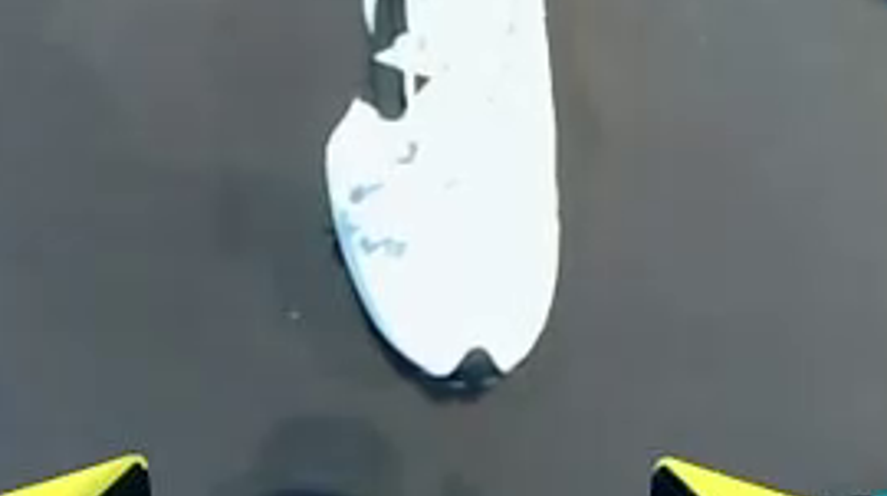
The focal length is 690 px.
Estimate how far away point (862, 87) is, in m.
0.43
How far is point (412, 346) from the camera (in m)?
0.29
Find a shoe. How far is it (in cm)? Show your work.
Location: (441, 159)
Edge pixels: (359, 96), (549, 88)
Apparent size = √((549 - 359)² + (96 - 88)²) = 190 px
True size ≈ 8.9 cm
Depth = focal length × true size / apparent size = 690 × 8.9 / 190 = 32.3 cm
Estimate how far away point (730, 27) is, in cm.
42.8
